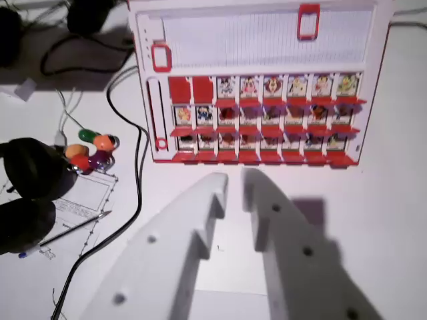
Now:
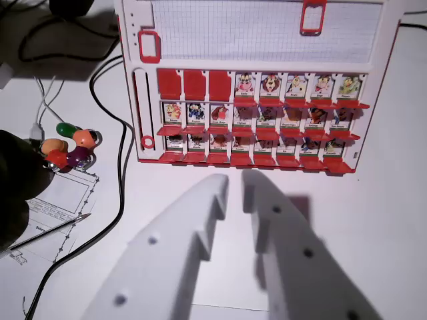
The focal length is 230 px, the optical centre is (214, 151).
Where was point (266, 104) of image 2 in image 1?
[270, 104]
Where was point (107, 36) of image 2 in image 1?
[121, 49]
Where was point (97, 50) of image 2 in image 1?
[112, 62]
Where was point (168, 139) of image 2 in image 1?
[180, 140]
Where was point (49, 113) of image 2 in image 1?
[70, 121]
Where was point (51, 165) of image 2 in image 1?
[75, 168]
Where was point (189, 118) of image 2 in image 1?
[199, 120]
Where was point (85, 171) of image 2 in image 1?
[105, 173]
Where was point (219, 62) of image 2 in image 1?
[225, 68]
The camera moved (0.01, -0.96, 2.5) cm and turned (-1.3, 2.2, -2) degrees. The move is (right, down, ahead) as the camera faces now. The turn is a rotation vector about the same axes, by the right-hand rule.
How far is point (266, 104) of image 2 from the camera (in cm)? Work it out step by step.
Same point in image 1: (270, 104)
Lens distortion: small
Without the rotation = (270, 104) rotated by (1.3, -2.2, 2) degrees = (263, 101)
Parallax in x = 263 - 266 = -3 px, too small to triangulate
Estimated depth ≈ 28.5 cm
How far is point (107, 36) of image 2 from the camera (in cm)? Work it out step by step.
Same point in image 1: (121, 49)
Lens distortion: small
Without the rotation = (121, 49) rotated by (1.3, -2.2, 2) degrees = (113, 38)
Parallax in x = 113 - 107 = 6 px, too small to triangulate
Estimated depth ≈ 42.9 cm
